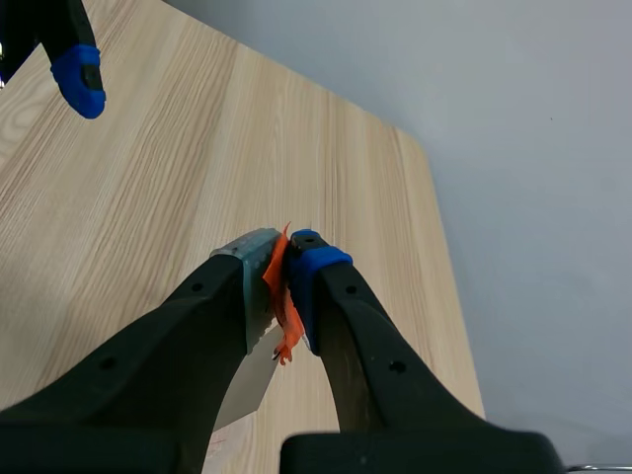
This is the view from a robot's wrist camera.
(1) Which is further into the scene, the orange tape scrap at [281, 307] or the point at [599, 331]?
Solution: the point at [599, 331]
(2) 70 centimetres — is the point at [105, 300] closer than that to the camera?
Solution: yes
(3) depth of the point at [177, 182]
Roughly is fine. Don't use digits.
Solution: forty-two centimetres
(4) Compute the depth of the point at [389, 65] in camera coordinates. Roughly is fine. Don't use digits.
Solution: seventy-two centimetres
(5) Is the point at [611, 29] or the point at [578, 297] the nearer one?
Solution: the point at [611, 29]
